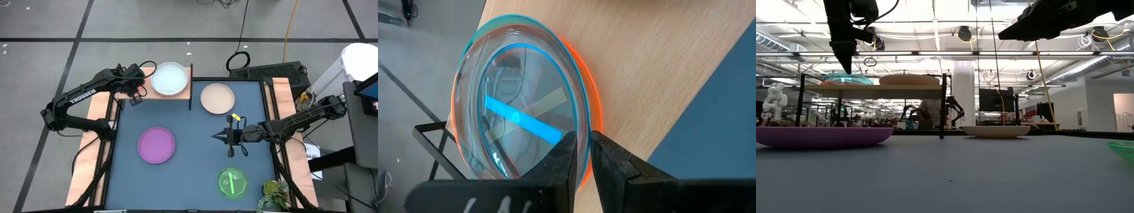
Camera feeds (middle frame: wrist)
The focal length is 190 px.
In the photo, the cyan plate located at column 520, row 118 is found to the left of the gripper.
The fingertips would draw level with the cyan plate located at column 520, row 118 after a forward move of 6 cm.
